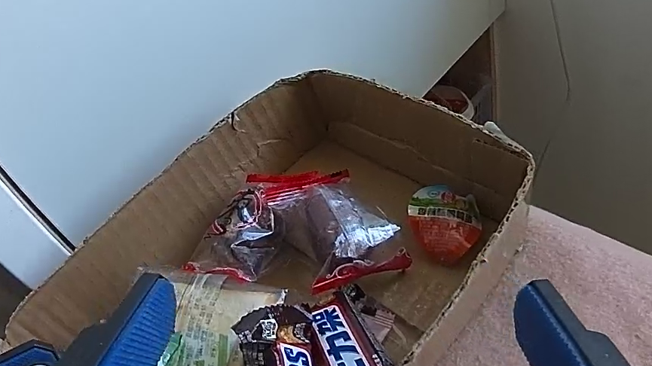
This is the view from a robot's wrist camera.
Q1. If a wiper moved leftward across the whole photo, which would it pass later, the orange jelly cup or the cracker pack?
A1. the cracker pack

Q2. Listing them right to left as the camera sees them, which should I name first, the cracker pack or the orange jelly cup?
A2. the orange jelly cup

